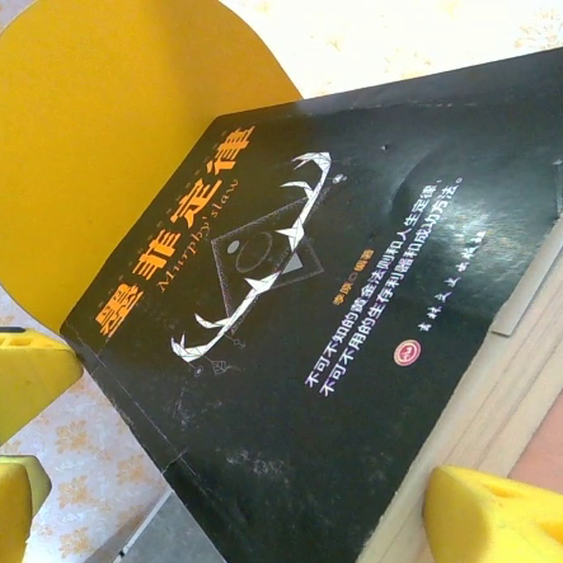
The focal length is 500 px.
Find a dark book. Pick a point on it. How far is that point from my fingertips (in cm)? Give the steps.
Where the fingertips would meet: pixel (229, 487), depth ≈ 9.3 cm
Dark book: pixel (333, 314), depth ≈ 12.1 cm
Forward = object depth - fingertip depth = 12.1 - 9.3 = 2.8 cm
Right of the fingertips ≈ 2.5 cm
Down from the fingertips ≈ -3.2 cm
Straight-line distance = √(forward² + right² + down²) = √(2.8² + 2.5² + (-3.2)²) = 4.9 cm
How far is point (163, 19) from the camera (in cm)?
25.1
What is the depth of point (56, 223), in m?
0.248
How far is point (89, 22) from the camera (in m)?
0.234
